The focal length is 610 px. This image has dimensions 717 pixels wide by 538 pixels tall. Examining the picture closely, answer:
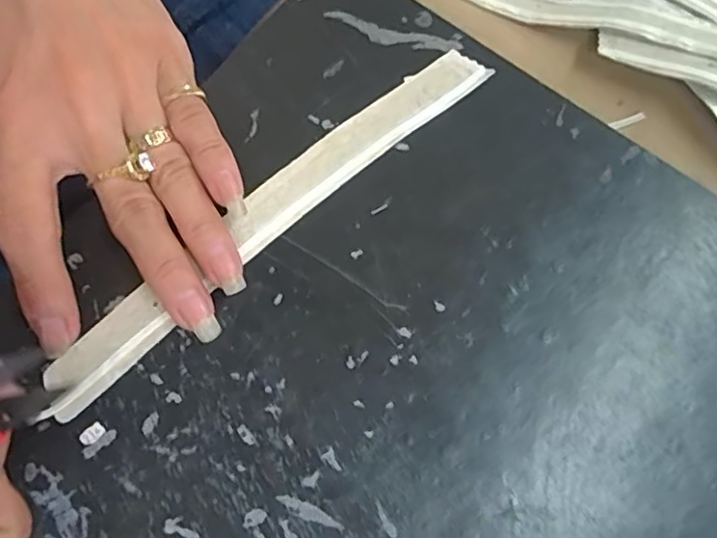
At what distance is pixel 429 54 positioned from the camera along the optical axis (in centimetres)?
24.1

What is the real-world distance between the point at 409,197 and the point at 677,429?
0.12 metres

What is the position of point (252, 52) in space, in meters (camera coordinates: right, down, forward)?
(-0.042, -0.085, 0.240)

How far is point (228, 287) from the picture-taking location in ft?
0.68

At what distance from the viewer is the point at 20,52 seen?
0.652 ft

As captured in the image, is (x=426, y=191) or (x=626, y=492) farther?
(x=426, y=191)

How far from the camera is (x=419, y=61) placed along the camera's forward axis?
0.791 ft

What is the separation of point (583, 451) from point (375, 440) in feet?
0.23

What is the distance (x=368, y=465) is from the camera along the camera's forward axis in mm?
199

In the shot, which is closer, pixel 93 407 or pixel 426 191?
pixel 93 407

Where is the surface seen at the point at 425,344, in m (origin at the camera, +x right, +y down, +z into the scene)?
(0.023, 0.026, 0.210)

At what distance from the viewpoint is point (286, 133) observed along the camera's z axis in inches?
9.11

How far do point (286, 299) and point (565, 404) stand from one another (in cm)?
10.1

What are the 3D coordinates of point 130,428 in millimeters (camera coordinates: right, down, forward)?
(-74, 52, 199)

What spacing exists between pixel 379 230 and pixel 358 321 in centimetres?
3.4

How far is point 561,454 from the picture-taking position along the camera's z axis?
20.1 centimetres

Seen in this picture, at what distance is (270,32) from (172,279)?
0.356ft

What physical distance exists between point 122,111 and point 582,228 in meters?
0.17

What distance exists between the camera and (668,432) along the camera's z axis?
204 millimetres

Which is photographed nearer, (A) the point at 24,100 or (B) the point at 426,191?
(A) the point at 24,100

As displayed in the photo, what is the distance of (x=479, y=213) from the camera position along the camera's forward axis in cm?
22.4
